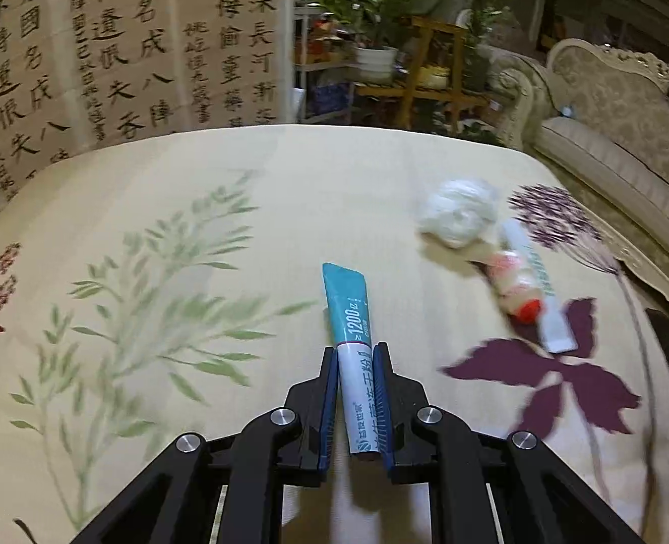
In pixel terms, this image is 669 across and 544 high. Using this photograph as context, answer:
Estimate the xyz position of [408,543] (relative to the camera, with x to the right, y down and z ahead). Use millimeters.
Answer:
(27, 105, 83)

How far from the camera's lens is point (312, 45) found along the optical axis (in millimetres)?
1047

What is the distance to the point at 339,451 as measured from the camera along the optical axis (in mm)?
111

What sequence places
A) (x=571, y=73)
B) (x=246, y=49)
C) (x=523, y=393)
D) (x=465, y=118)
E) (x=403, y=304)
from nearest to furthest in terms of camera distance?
(x=523, y=393)
(x=403, y=304)
(x=246, y=49)
(x=571, y=73)
(x=465, y=118)

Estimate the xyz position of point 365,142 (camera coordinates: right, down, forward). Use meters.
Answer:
(0.030, -0.135, 0.302)

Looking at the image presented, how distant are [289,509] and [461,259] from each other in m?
0.171

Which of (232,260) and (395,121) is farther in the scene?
(395,121)

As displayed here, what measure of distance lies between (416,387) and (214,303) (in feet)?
0.390

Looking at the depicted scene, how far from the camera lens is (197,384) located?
0.424 feet

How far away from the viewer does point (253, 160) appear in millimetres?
272

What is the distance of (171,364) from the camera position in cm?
13.5

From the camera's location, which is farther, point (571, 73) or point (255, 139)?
point (571, 73)

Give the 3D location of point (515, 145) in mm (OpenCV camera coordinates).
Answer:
(883, -637, 1251)

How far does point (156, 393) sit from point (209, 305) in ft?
0.187

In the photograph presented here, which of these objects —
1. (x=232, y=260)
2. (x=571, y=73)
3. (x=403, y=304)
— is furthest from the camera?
(x=571, y=73)

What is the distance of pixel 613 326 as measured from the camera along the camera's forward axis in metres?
0.146

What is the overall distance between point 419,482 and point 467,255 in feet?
0.522

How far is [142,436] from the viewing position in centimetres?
10.8

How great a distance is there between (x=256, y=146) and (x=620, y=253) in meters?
1.612

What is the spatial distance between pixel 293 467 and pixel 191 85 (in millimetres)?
909

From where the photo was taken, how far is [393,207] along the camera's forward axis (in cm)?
22.2

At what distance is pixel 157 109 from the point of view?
64.7 cm

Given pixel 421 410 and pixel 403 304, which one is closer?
pixel 421 410
